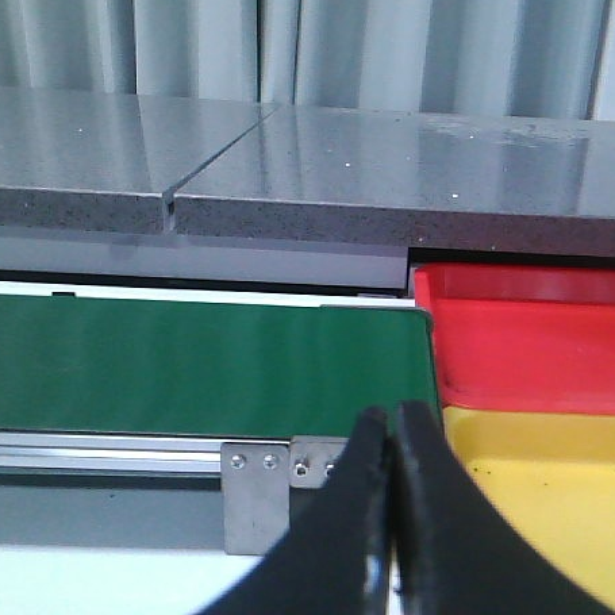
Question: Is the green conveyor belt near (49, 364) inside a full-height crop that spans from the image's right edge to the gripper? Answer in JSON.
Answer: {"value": "no"}

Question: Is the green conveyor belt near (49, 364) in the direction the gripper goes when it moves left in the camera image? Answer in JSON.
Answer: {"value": "yes"}

